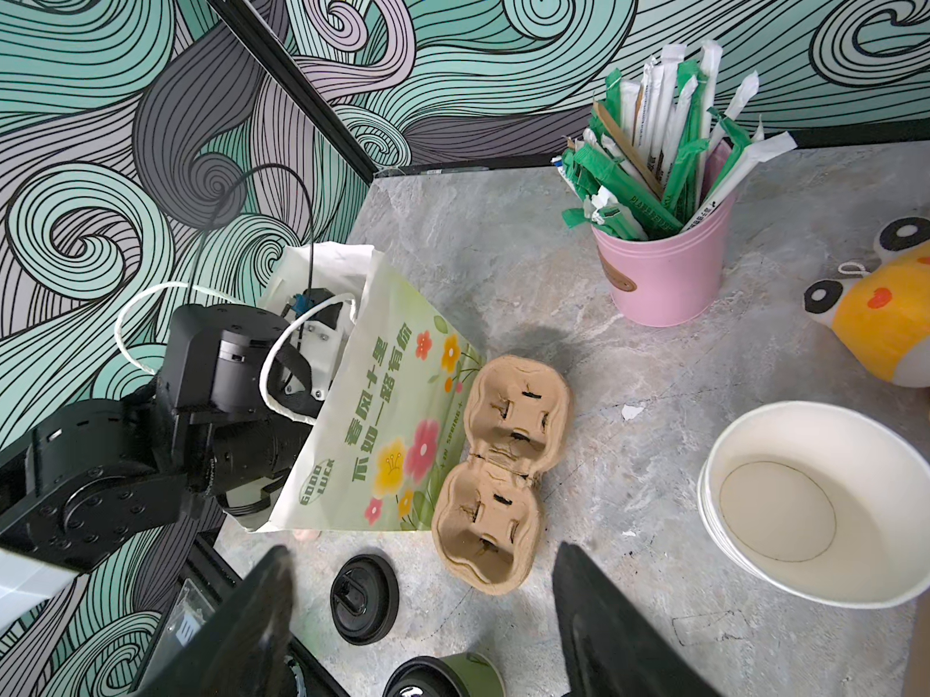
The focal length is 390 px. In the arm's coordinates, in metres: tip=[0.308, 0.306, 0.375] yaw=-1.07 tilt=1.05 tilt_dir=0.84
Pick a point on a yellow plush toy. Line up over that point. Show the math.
Yellow plush toy: at (872, 315)
Going straight down, the gripper lands at: (610, 563)
Gap right in the image ≈ 0.228 m
Gap up in the image ≈ 0.154 m
Image right, in the arm's axes = (cos(yaw), sin(yaw)) = (cos(-1.07), sin(-1.07)) = (0.480, -0.877)
Image up, in the arm's axes = (-sin(yaw), cos(yaw)) = (0.877, 0.480)
Move = gap right · image right + gap up · image up = 0.228 · (0.480, -0.877) + 0.154 · (0.877, 0.480) = (0.244, -0.126) m
Target = tip + move = (0.308, 0.306) + (0.244, -0.126) = (0.552, 0.180) m
Length of the move = √(0.244² + (-0.126)²) = 0.275 m
Already lined up (within 0.02 m)? 0.275 ≥ 0.02, so no
